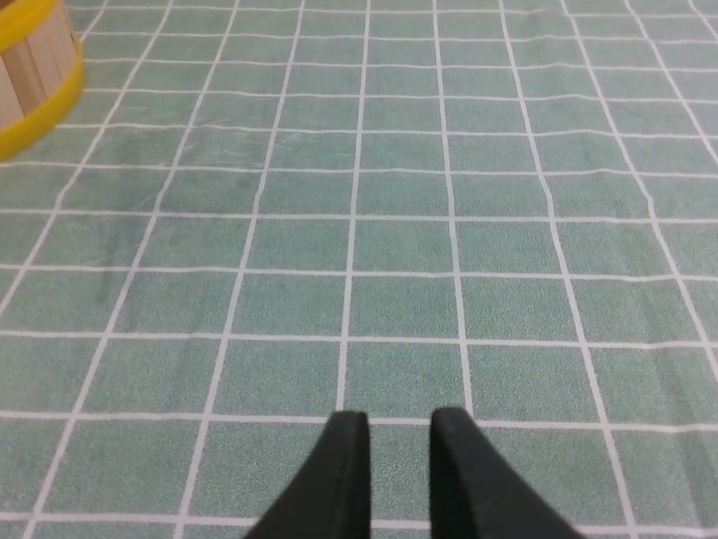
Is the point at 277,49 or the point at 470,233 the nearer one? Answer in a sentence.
Of the point at 277,49 and the point at 470,233, the shallower in depth is the point at 470,233.
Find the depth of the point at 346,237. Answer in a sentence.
The point at 346,237 has a depth from the camera of 300 millimeters.
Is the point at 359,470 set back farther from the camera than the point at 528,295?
No
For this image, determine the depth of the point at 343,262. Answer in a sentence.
Along the camera's viewing axis, the point at 343,262 is 289 millimeters out.
